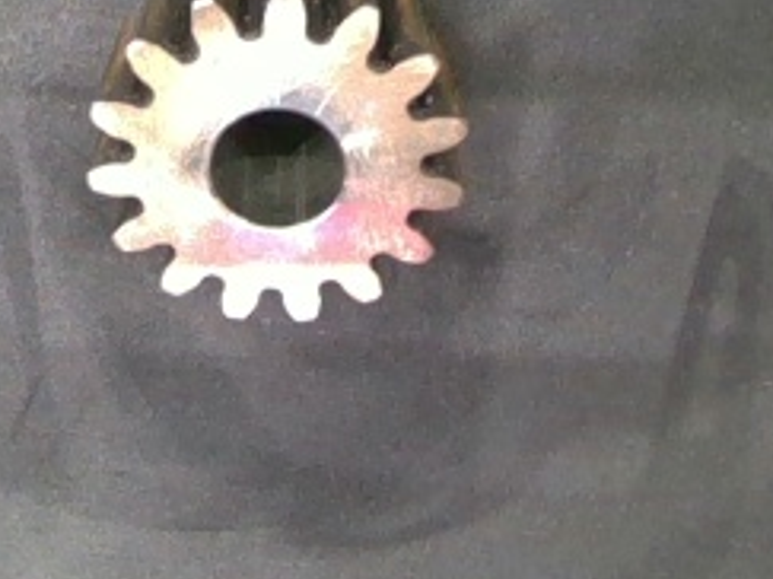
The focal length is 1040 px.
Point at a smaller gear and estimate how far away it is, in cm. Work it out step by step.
Location: (281, 81)
Edge pixels: (100, 193), (439, 65)
Span in pixels = sqrt((439 - 100)^2 + (193 - 65)^2) = 362 px
Physical span: about 3.9 cm
Distance from the camera = focal length * physical span / span in pixels = 1040 * 3.9 / 362 = 11.2 cm
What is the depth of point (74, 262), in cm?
15.0
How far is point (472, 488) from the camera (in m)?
0.175
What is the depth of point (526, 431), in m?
0.168
